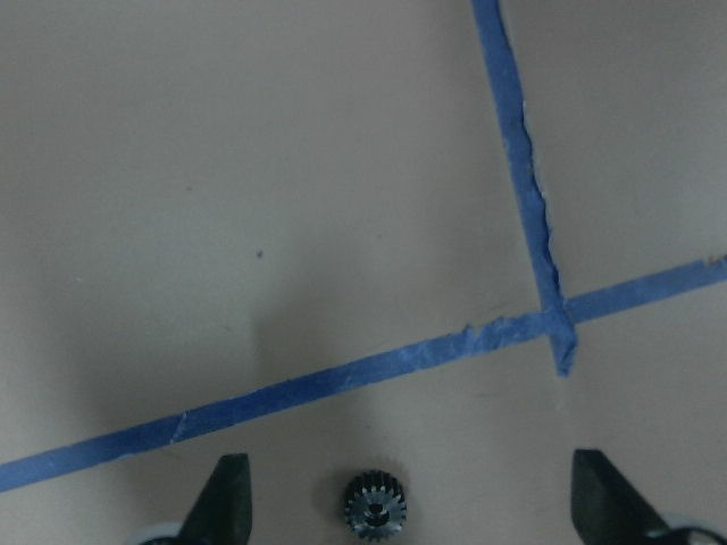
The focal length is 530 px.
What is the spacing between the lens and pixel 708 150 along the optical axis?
0.587 feet

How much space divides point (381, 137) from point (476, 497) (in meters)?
0.135

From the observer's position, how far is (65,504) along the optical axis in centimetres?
19.0

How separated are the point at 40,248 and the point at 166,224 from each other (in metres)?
0.043

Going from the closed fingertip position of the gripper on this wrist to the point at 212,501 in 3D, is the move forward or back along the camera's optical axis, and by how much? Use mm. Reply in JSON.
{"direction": "back", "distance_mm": 41}

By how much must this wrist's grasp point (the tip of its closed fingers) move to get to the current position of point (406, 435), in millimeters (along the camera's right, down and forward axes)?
(2, 1, 30)

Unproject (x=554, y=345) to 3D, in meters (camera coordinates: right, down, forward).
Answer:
(0.067, 0.025, 0.187)

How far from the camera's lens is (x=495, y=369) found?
18.8 centimetres

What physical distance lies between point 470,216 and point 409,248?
0.077ft

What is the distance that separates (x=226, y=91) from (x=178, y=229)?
0.048m

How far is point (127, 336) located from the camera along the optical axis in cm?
18.1

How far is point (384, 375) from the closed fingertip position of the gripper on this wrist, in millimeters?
35

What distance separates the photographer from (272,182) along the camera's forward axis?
0.175m

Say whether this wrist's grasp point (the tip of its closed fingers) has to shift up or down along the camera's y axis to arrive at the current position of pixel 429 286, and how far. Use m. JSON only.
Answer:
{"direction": "up", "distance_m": 0.053}

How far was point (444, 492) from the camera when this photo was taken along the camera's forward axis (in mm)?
195

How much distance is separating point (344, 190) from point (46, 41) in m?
0.105

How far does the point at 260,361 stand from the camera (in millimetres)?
184

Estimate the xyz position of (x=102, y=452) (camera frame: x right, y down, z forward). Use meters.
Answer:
(-0.094, 0.063, 0.187)

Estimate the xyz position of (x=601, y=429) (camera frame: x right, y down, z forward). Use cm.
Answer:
(8.6, 5.7, 19.3)

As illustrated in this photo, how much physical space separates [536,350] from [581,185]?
0.059 metres

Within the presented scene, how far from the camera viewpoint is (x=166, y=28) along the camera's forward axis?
16.7 cm

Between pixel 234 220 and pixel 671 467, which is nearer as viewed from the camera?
pixel 234 220

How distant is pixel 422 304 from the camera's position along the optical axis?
0.601ft

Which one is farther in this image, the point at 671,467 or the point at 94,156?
the point at 671,467
